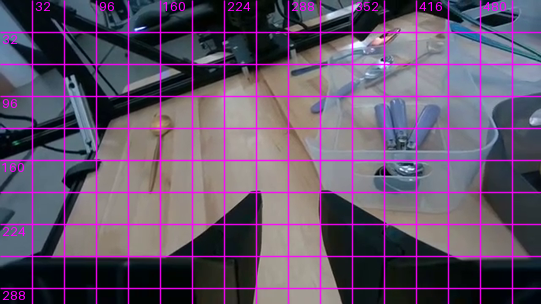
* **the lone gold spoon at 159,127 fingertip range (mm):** 416
